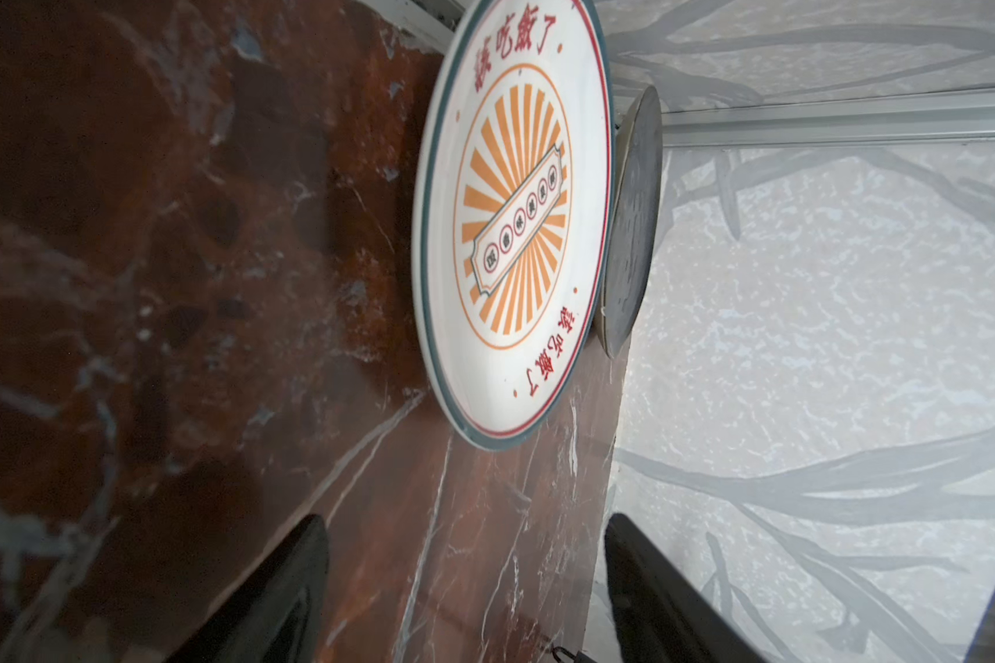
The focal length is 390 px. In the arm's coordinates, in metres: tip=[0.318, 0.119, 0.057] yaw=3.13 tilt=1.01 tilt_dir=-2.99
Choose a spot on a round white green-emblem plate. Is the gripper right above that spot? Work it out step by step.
Round white green-emblem plate: at (512, 199)
Going straight down, the gripper lands at: (346, 467)
Offset right in the image ≈ 0.089 m
Offset up in the image ≈ 0.068 m
Image right, in the arm's axes = (cos(yaw), sin(yaw)) = (cos(3.13), sin(3.13)) = (-1.000, 0.012)
Image up, in the arm's axes = (-sin(yaw), cos(yaw)) = (-0.012, -1.000)
Move = offset right · image right + offset up · image up = 0.089 · (-1.000, 0.012) + 0.068 · (-0.012, -1.000) = (-0.090, -0.067) m
New position = tip + move = (0.318, 0.119) + (-0.090, -0.067) = (0.228, 0.052) m
Distance to move = √((-0.090)² + (-0.067)²) = 0.112 m
Lined up (within 0.02 m)? 0.112 ≥ 0.02, so no
